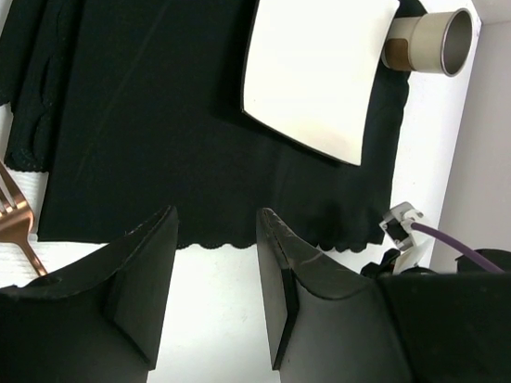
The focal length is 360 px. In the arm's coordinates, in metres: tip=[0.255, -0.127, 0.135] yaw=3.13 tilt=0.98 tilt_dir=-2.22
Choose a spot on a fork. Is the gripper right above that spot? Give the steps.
Fork: pixel (6, 224)
Where the gripper would land: (100, 169)
Offset right in the image ≈ -0.057 m
Offset up in the image ≈ -0.028 m
Image right, in the arm's axes = (cos(yaw), sin(yaw)) = (cos(3.13), sin(3.13)) = (-1.000, 0.012)
Image up, in the arm's axes = (-sin(yaw), cos(yaw)) = (-0.012, -1.000)
Move = offset right * image right + offset up * image up = -0.057 * (-1.000, 0.012) + (-0.028) * (-0.012, -1.000) = (0.057, 0.027) m
Goal = tip + move = (0.255, -0.127) + (0.057, 0.027) = (0.312, -0.100) m
Length of the move = sqrt(0.057^2 + 0.027^2) = 0.063 m
Lined up (within 0.02 m)? 0.063 >= 0.02, so no
